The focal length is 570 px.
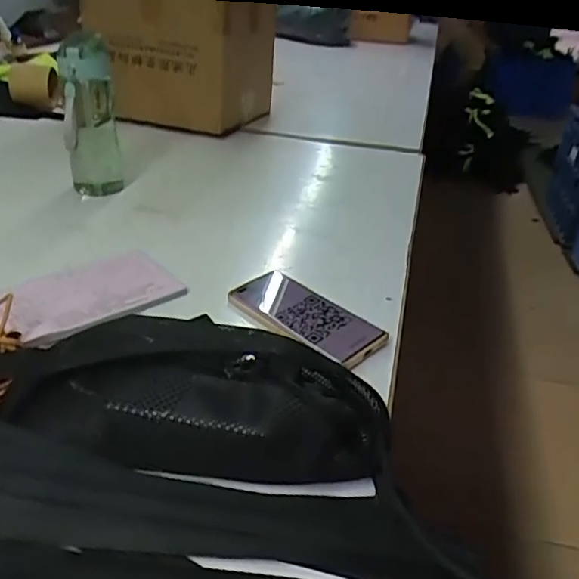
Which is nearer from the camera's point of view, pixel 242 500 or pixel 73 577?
pixel 73 577

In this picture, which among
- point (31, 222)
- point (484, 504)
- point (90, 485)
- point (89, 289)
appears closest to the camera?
point (90, 485)

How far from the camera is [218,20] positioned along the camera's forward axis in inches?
35.63

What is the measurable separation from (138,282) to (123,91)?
1.984 feet

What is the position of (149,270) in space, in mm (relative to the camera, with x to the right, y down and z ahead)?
(-157, -21, 639)

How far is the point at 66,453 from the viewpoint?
394 mm

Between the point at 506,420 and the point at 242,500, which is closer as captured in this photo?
the point at 242,500

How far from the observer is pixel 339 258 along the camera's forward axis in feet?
3.349

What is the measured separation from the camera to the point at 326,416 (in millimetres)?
389

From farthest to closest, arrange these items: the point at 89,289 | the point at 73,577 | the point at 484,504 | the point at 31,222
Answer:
the point at 484,504 > the point at 31,222 > the point at 89,289 > the point at 73,577

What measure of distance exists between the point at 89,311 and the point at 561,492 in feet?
5.792

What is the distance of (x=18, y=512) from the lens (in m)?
0.367

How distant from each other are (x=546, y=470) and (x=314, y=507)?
170.5 cm

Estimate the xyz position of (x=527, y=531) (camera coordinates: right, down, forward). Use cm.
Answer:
(76.4, 77.4, 182.4)

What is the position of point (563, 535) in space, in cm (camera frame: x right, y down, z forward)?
(87.9, 78.9, 182.4)

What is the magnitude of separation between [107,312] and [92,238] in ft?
0.603

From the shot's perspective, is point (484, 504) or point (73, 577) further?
point (484, 504)

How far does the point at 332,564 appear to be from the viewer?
36.4 cm

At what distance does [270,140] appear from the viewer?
1.127m

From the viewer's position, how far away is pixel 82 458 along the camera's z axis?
393 millimetres

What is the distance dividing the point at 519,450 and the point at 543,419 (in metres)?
0.129

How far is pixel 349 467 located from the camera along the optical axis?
1.335 feet

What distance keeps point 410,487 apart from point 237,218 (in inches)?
49.96
